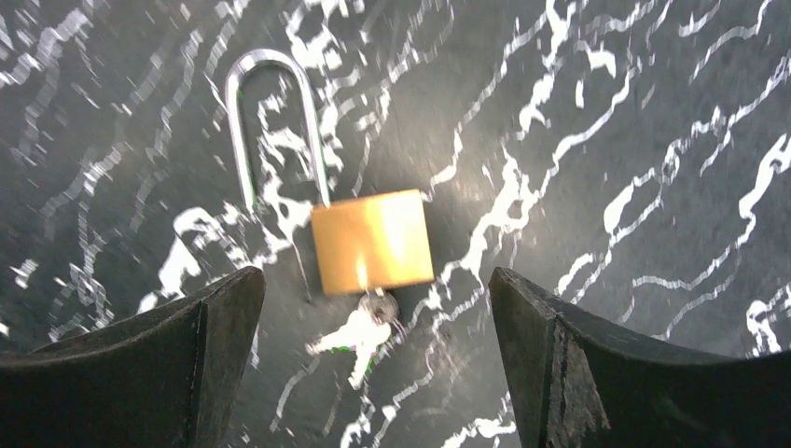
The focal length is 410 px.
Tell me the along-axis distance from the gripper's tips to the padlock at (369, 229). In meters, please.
0.045 meters in the pointing direction.
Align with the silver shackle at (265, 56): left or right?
Hmm, left.
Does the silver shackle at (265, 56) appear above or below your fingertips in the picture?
In the picture, the silver shackle at (265, 56) is above the fingertips.
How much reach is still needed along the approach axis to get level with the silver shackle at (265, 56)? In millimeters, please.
Looks like 118 millimeters.
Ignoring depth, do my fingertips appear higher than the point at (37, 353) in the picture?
Yes.
